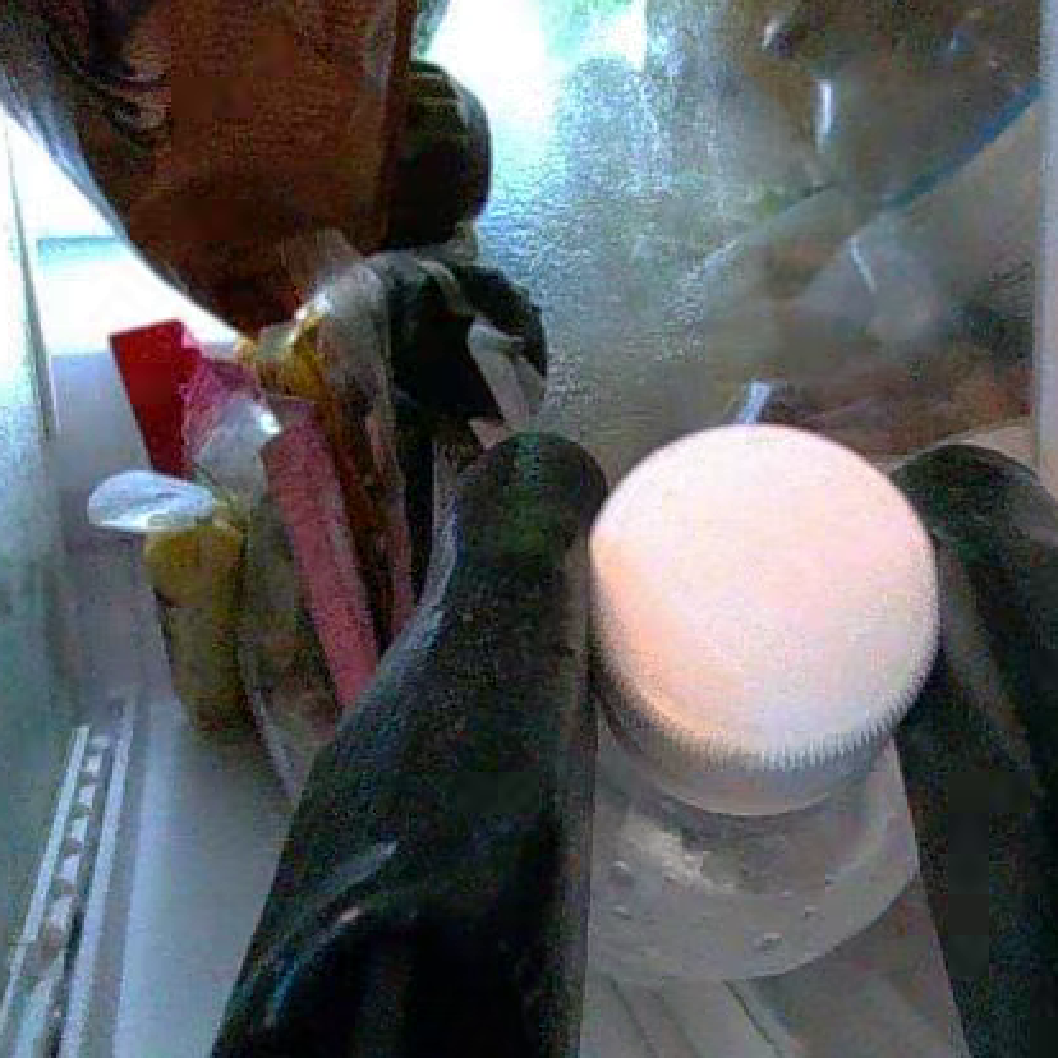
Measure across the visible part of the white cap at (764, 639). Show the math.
Actual span ≈ 3.1 cm
Edge pixels: (764, 428), (764, 813)
Span in the image = 813 - 428 = 385 px
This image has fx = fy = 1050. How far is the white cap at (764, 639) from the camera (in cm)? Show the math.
Depth = focal length * actual span / span in the image = 1050 * 3.1 / 385 = 8.5 cm
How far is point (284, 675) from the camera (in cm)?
37.1
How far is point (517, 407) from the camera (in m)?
0.292
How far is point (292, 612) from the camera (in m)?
0.363
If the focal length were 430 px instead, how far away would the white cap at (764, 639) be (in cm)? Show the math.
Depth = focal length * actual span / span in the image = 430 * 3.1 / 385 = 3.5 cm
